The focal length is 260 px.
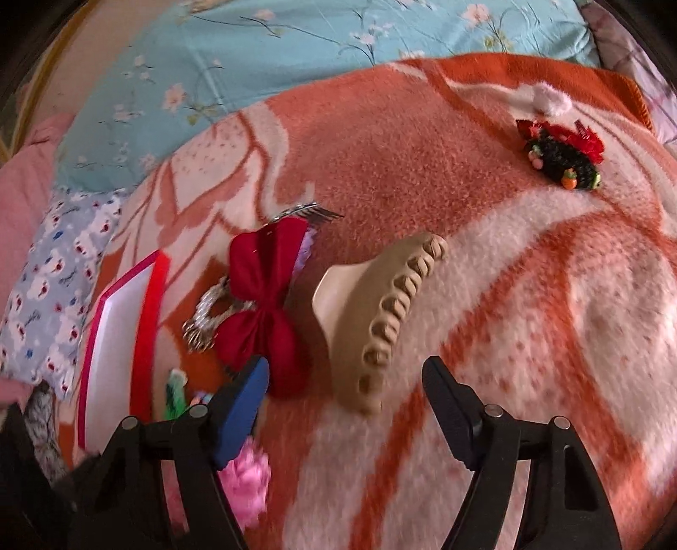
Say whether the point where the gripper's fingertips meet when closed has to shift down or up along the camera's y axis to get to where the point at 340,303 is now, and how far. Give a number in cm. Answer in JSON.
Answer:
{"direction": "up", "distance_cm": 2.9}

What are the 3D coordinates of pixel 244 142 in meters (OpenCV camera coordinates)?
(-0.164, -0.246, 0.360)

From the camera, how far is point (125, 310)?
0.310 meters

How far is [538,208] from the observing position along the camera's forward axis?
0.489 ft

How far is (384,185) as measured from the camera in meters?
0.232

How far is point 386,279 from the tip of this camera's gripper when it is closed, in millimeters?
53

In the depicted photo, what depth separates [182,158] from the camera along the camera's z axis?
0.390 m

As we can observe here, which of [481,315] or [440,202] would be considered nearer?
[481,315]

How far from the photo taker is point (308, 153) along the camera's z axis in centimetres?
30.9

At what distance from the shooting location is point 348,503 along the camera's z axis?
105mm

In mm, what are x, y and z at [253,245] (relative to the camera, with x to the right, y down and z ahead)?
(-71, -36, 195)

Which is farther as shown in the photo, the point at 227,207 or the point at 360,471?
the point at 227,207

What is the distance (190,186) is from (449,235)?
43.5 centimetres

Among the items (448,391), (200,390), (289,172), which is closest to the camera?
(448,391)

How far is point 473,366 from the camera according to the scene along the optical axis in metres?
0.126

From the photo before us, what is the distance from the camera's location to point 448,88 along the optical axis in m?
0.267

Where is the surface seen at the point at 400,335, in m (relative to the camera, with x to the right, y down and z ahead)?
(0.034, 0.027, 0.155)

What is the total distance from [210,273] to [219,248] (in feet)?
0.120

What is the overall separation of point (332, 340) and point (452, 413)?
84mm

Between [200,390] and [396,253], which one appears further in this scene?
[200,390]

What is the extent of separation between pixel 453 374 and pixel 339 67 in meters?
0.463

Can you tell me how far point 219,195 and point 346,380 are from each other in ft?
1.119

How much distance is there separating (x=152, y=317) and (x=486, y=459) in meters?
0.345

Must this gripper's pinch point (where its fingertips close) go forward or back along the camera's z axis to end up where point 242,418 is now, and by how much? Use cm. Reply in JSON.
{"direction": "back", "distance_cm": 4.9}

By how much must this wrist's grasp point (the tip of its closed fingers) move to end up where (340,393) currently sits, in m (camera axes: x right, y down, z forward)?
(-0.003, 0.019, 0.006)

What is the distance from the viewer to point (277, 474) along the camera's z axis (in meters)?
0.132

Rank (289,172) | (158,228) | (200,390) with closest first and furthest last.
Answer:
(200,390)
(289,172)
(158,228)
